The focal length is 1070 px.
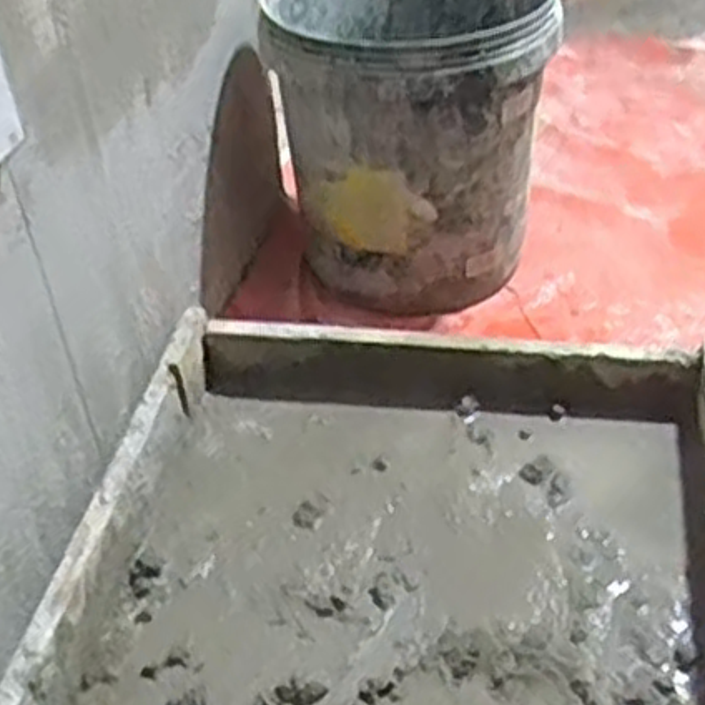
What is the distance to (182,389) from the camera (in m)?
1.044

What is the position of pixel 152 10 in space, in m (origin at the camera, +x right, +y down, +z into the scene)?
(-0.187, -0.318, 1.016)

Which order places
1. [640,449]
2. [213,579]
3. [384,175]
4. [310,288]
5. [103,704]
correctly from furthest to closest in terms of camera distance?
1. [310,288]
2. [384,175]
3. [640,449]
4. [213,579]
5. [103,704]

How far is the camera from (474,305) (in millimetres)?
1240

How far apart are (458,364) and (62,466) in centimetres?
39.0

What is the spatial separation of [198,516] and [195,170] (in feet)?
1.232

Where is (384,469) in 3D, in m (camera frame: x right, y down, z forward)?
(0.030, 0.109, 0.992)

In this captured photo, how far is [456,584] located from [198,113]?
566 mm

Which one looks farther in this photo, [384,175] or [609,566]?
[384,175]

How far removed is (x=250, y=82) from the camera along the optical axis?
125.3 centimetres

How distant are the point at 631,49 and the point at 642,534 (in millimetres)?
1187

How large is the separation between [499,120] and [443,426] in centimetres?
32.3

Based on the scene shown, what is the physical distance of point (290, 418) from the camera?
1.069 metres

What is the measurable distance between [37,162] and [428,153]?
0.426 meters

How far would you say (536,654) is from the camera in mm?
806

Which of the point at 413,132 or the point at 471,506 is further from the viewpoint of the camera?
the point at 413,132

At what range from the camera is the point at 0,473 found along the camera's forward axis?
2.673 ft

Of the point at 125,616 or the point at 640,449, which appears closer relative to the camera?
the point at 125,616

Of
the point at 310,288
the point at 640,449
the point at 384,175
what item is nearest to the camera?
the point at 640,449

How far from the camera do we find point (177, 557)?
92.0 cm

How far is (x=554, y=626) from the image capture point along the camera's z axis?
2.731 feet

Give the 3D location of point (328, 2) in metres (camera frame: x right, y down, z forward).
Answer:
(-0.028, -0.412, 1.283)

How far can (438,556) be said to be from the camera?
900 mm
